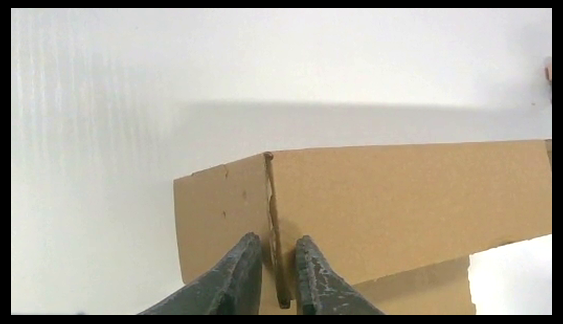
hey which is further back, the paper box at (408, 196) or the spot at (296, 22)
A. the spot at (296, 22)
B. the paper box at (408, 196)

A

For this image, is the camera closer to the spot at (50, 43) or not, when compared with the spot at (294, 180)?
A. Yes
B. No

B

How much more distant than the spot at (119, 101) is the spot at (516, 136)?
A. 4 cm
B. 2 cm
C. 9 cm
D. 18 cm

D

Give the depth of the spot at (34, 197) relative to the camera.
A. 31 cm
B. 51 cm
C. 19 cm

C

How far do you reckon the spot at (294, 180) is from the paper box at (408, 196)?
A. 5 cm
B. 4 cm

A

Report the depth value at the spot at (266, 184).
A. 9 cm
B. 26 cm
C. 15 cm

C

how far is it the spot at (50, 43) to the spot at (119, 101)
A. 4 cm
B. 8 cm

A

